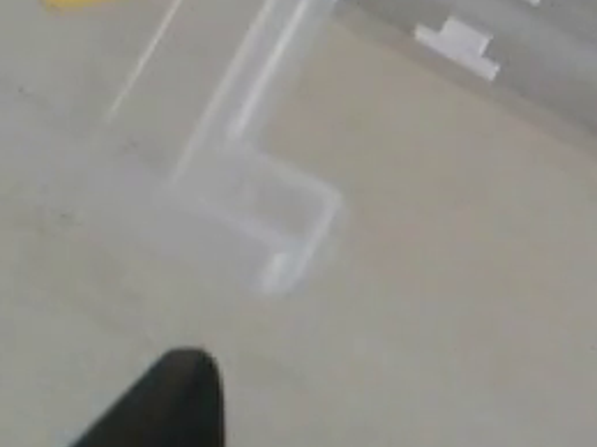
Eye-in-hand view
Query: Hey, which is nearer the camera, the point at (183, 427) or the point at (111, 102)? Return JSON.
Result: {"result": "point at (183, 427)"}
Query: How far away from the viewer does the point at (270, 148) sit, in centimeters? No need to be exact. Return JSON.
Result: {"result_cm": 38}
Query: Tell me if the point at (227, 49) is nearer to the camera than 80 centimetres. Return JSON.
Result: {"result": true}
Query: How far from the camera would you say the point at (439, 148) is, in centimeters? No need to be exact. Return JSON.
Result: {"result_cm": 38}
